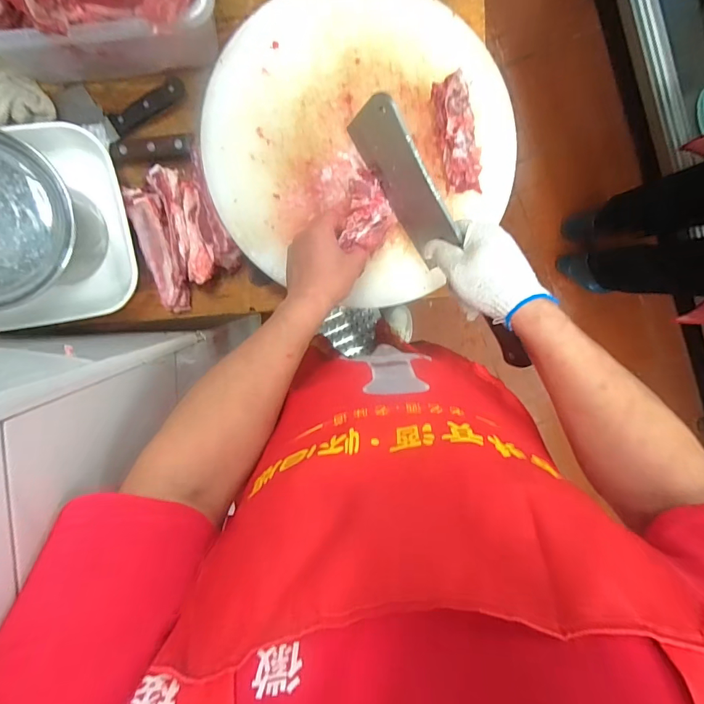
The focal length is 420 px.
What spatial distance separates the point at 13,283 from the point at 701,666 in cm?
62.7

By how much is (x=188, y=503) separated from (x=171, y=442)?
0.164ft

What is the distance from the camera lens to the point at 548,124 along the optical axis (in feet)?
4.661

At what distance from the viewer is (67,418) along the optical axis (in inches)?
12.12

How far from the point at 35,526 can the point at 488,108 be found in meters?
0.660

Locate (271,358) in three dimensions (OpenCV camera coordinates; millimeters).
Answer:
(-80, 6, 418)

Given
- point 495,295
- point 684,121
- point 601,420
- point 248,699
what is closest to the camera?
point 248,699

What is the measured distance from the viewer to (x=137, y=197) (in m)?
0.570

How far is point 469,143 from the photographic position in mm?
513

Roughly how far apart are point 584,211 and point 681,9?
0.624 m

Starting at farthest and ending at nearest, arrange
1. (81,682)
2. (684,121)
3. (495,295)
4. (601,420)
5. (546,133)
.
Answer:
(546,133)
(684,121)
(495,295)
(601,420)
(81,682)

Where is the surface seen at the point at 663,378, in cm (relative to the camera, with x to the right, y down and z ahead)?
(114.1, 9.4, 150.4)

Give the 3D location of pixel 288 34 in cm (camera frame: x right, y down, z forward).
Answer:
(-8.0, -40.6, 52.3)

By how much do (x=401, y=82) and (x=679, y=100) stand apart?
1229 millimetres

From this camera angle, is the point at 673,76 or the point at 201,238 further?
the point at 673,76

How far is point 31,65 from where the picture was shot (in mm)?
561

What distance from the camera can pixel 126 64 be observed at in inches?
21.70

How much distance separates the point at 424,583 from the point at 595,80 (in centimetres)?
168.5

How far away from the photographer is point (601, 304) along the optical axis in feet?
4.897

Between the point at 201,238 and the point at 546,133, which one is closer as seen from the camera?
the point at 201,238

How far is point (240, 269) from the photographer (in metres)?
0.627

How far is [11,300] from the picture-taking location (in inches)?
18.38

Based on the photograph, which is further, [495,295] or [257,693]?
[495,295]
